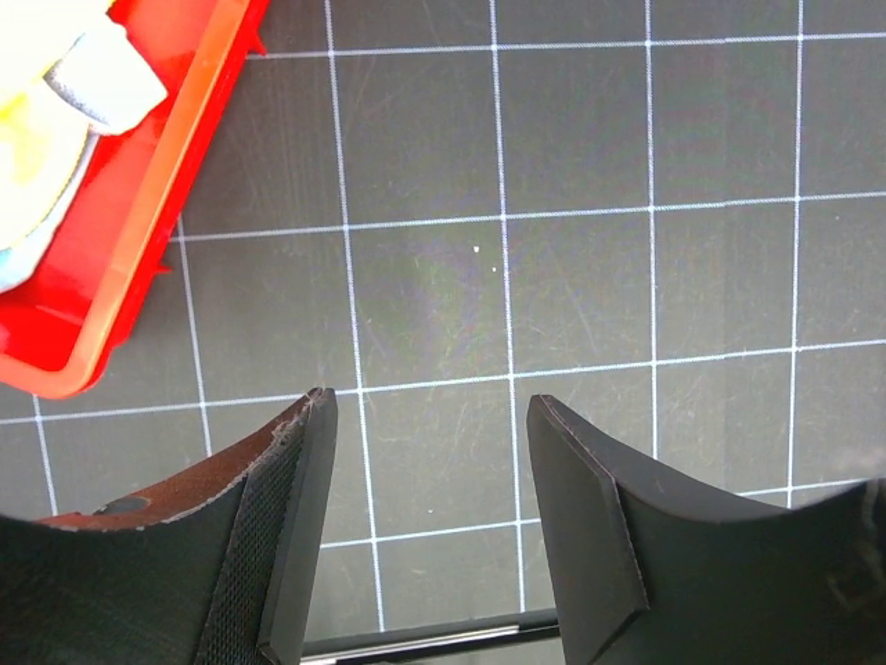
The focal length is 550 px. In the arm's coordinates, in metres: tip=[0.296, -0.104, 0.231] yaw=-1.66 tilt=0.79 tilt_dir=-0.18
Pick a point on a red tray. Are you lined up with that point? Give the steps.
Red tray: pixel (72, 312)
Where the gripper would land if it went straight down: (403, 334)
Error right in the image ≈ -0.209 m
Error up in the image ≈ 0.015 m
Image right, in the arm's axes = (cos(yaw), sin(yaw)) = (cos(-1.66), sin(-1.66)) = (-0.089, -0.996)
Image up, in the arm's axes = (-sin(yaw), cos(yaw)) = (0.996, -0.089)
Move = error right × image right + error up × image up = -0.209 × (-0.089, -0.996) + 0.015 × (0.996, -0.089) = (0.034, 0.207) m
New position = tip + move = (0.296, -0.104) + (0.034, 0.207) = (0.330, 0.103) m
Length of the move = √(0.034² + 0.207²) = 0.210 m
Lined up (within 0.02 m)? 0.210 ≥ 0.02, so no
